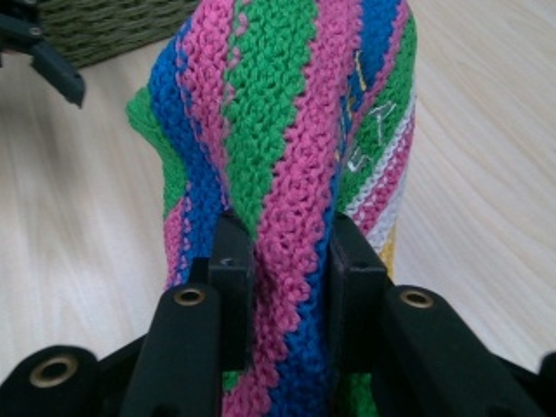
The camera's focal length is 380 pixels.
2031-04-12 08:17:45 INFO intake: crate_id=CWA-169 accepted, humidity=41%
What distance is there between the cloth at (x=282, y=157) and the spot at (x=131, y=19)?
12 inches.
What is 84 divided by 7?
84 divided by 7 is 12.
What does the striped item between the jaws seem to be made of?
Knitted or crocheted yarn
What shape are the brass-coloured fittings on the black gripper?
They are round, like small rings.
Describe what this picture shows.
A black robotic gripper is pinching a colourful striped knitted item above a pale wood-grain surface, with part of a dark green woven object at the top left.
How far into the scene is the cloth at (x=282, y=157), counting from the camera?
3 inches.
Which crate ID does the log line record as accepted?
The accepted crate ID is CWA-169.
